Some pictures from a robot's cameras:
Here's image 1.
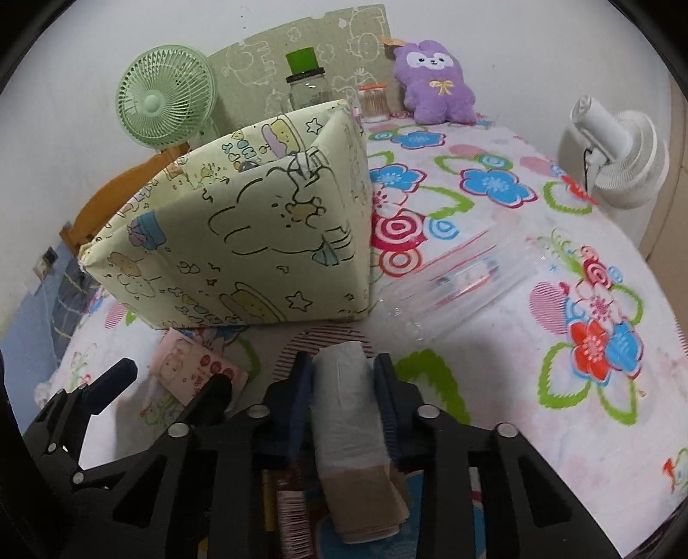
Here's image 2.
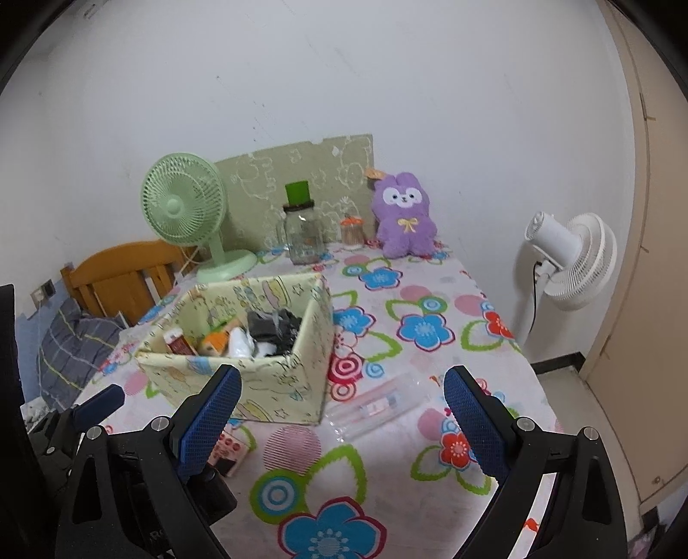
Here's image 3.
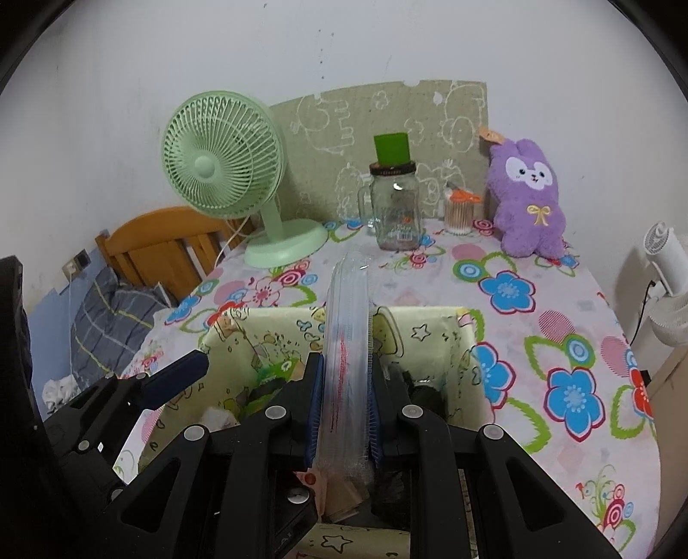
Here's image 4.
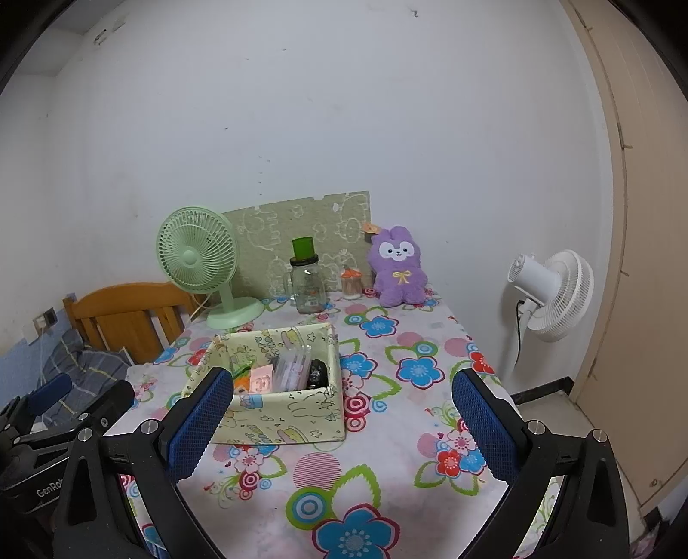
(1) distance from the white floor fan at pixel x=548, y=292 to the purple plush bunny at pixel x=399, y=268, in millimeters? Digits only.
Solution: 448
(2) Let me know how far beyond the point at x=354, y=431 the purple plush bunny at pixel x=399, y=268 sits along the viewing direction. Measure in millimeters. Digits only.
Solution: 321
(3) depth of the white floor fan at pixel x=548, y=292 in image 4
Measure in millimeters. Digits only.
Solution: 581
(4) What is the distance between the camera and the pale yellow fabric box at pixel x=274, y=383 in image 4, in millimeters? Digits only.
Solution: 330
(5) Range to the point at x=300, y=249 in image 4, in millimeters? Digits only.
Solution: 618
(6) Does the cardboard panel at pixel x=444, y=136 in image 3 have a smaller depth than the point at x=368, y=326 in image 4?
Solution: Yes.
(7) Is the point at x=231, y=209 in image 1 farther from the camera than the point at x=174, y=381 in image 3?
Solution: No.
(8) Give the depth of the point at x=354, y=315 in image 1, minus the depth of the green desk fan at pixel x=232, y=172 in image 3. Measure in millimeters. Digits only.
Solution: -173
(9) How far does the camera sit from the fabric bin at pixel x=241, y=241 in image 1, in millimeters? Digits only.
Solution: 107
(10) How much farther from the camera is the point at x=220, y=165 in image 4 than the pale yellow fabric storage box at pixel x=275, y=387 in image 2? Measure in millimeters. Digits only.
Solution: 438
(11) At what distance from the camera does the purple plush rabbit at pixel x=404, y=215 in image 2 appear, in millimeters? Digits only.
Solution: 546
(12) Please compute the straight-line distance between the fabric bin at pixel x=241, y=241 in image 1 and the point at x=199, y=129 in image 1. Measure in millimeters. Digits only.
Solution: 438
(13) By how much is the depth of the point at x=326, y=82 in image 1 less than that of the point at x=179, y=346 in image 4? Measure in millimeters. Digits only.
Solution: 205
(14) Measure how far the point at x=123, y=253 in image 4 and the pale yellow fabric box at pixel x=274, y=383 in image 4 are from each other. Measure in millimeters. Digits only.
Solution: 876
